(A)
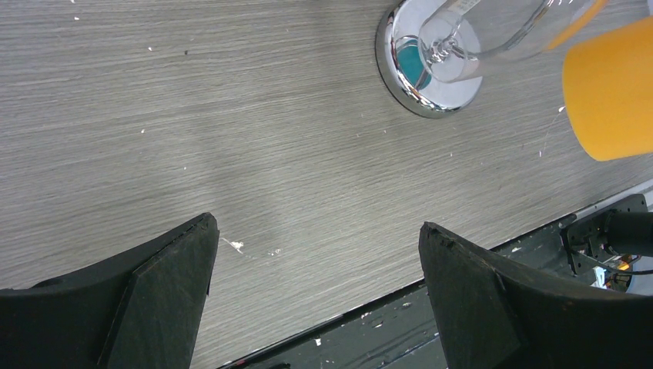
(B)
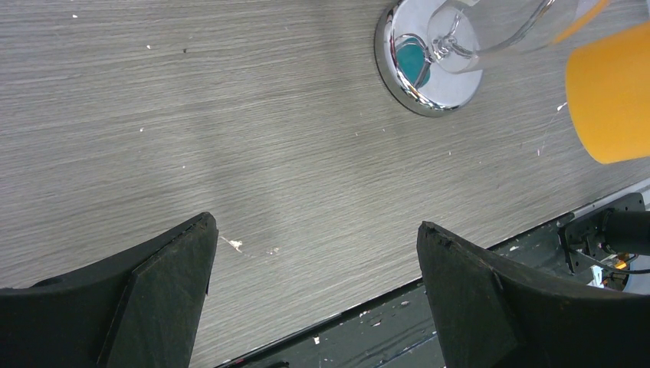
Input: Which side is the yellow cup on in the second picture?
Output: right
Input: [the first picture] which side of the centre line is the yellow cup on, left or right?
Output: right
